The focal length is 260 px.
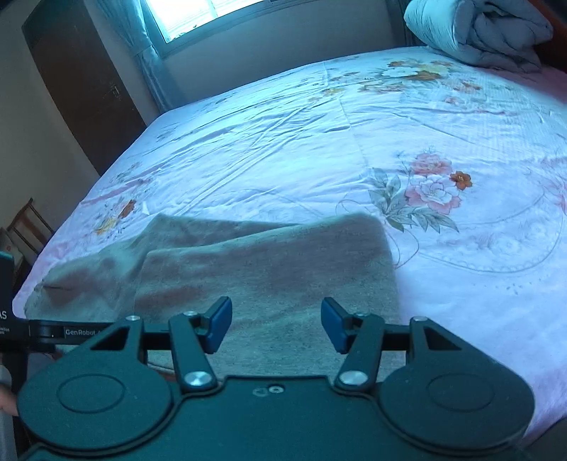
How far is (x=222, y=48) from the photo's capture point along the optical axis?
137.2 cm

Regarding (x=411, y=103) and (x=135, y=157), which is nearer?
(x=411, y=103)

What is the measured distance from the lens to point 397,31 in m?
1.137

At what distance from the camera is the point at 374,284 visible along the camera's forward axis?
19.1 cm

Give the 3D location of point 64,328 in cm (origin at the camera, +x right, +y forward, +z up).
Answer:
(-17.3, 15.3, -7.1)

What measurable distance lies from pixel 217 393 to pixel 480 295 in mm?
210

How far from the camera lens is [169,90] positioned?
1502 millimetres

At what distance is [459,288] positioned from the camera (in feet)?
0.580

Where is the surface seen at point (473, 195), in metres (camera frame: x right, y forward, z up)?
(0.216, 0.230, 0.050)

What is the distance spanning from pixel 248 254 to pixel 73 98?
2.544m

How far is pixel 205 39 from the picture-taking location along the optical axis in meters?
1.326

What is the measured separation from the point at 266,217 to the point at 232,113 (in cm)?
58.4

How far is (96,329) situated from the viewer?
178mm

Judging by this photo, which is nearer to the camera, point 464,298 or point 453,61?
point 464,298

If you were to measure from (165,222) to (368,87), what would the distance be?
1.859 feet

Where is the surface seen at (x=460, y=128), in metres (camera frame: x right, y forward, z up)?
(0.296, 0.324, 0.183)

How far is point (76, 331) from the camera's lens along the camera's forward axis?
0.536 feet

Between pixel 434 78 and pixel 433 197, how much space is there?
0.514m

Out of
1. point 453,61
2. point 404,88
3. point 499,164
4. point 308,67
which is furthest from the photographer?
point 308,67

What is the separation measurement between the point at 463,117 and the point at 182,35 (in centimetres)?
182.1

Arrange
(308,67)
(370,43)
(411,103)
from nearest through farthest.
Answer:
(411,103) < (308,67) < (370,43)

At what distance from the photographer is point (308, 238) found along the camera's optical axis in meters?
0.232

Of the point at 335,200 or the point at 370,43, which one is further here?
the point at 370,43
